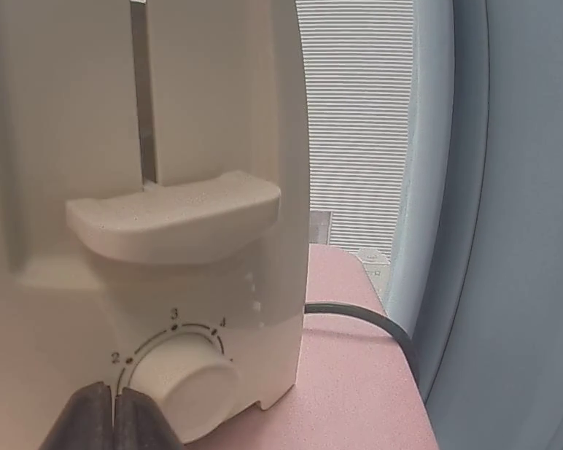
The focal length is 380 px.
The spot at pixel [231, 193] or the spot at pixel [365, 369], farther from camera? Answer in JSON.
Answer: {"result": "spot at pixel [365, 369]"}
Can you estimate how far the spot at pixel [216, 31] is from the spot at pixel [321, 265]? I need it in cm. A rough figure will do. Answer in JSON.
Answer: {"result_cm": 22}
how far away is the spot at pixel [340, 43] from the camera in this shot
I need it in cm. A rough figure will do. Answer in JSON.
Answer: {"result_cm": 60}
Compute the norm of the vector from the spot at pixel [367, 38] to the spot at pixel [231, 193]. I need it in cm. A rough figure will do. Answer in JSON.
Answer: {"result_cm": 59}
